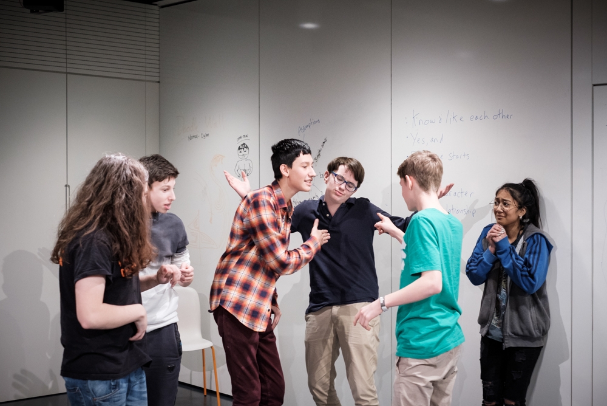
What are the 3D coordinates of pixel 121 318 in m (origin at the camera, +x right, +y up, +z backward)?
(-0.60, -0.38, -1.83)

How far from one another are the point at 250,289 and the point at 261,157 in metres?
2.01

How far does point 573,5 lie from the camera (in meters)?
3.03

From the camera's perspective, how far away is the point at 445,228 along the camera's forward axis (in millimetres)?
2180

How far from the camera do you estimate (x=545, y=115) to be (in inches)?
122

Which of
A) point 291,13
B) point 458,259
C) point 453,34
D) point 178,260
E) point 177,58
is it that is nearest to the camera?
point 458,259

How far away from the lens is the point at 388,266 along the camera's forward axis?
3703 mm

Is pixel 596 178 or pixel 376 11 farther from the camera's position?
pixel 376 11

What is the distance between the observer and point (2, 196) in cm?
445

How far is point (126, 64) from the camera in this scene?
5.00 metres

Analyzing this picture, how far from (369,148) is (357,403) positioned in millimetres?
1635

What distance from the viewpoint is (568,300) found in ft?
10.0

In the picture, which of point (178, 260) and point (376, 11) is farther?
point (376, 11)

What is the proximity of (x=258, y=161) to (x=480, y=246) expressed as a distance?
1.95 m

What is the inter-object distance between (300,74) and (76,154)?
2.09m

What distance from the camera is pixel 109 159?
194 cm

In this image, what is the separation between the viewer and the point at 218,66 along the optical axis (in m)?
4.66

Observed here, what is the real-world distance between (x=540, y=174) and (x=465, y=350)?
1141mm

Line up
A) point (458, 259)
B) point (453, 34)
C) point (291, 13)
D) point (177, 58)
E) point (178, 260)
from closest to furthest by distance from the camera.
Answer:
point (458, 259), point (178, 260), point (453, 34), point (291, 13), point (177, 58)

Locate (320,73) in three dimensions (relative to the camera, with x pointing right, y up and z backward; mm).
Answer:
(120, 931, -4008)

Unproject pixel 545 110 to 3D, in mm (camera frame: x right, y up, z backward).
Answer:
(1353, 516, -3098)

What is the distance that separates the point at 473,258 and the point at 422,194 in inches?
38.1
